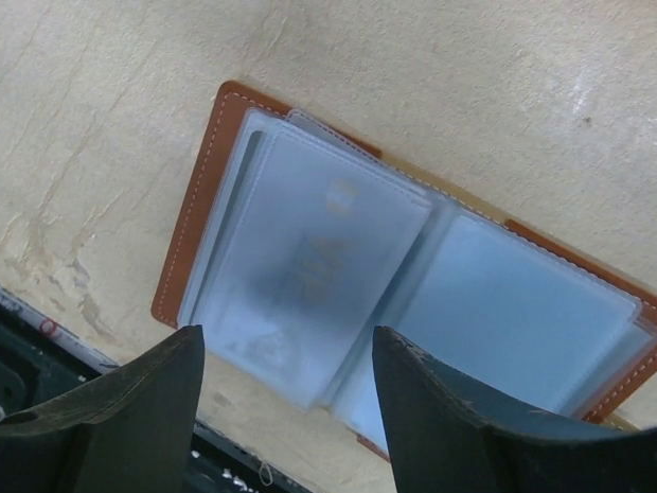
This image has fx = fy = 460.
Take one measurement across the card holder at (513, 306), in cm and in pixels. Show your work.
Real size ≈ 15.7 cm
Opposite edges: (186, 196), (604, 416)
Apparent size = √((604 - 186)² + (416 - 196)²) = 472 px
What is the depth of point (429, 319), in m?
0.150
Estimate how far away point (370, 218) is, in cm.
14.6
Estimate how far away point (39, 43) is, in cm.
17.4
